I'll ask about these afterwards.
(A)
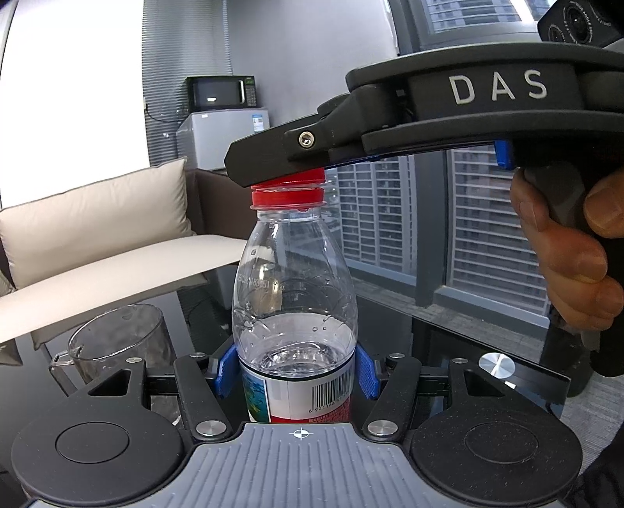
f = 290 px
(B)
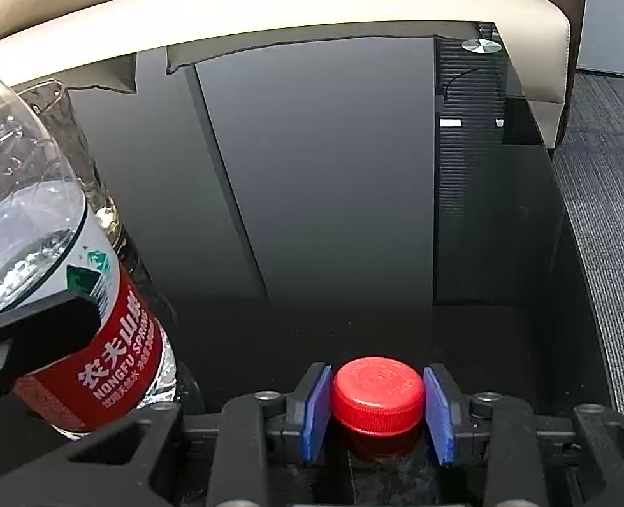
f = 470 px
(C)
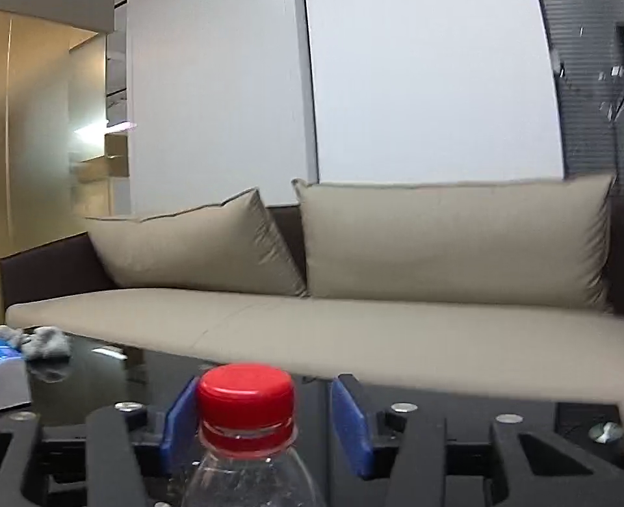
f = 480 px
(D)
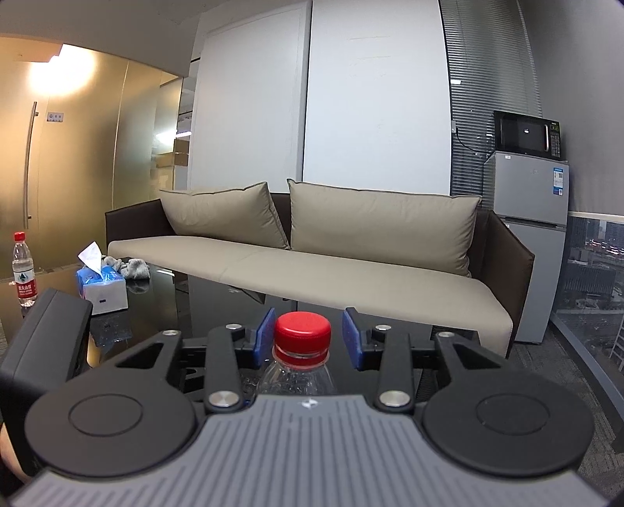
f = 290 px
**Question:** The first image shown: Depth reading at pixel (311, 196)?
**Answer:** About 12.1 cm.

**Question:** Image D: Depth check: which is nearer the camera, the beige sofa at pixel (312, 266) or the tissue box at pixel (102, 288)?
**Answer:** The tissue box.

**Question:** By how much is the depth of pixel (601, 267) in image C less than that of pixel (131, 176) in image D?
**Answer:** 164.8 cm.

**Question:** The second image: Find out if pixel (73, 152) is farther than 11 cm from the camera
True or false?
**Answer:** True.

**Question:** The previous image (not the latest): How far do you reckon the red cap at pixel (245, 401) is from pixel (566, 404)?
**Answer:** About 57.8 cm.

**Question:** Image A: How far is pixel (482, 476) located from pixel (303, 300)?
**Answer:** About 9.8 cm.

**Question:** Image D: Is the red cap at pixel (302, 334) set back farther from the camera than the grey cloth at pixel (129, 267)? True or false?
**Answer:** False.

